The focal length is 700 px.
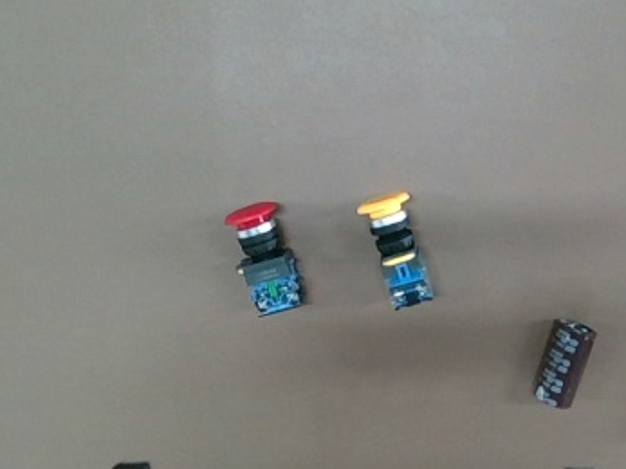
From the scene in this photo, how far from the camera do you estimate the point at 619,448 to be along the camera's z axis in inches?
20.60

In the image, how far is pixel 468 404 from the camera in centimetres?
53.3

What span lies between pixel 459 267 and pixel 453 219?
0.037m

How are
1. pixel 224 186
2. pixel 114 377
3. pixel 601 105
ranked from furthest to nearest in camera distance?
pixel 114 377
pixel 224 186
pixel 601 105

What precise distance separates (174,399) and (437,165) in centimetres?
27.3

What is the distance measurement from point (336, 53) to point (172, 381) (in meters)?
0.279

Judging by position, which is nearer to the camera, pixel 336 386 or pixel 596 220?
pixel 596 220

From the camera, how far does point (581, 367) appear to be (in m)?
0.490

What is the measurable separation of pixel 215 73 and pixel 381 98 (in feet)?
0.392

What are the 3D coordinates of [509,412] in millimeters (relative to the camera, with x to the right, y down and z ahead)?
(153, 139, 530)

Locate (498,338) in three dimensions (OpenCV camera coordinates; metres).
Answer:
(0.142, 0.079, 0.520)

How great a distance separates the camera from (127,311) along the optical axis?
55.3cm

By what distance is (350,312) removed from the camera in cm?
53.1

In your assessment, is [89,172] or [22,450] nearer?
[89,172]

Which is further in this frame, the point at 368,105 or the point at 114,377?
the point at 114,377

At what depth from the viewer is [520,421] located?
1.738 feet

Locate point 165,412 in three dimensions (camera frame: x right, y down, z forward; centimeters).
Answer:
(-11.3, 13.9, 56.5)

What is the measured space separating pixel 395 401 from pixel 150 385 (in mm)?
190

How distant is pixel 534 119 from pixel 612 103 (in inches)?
2.25

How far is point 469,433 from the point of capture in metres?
0.537

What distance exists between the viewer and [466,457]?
54.1 centimetres

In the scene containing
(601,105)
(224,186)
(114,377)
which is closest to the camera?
(601,105)

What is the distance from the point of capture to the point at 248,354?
548 mm
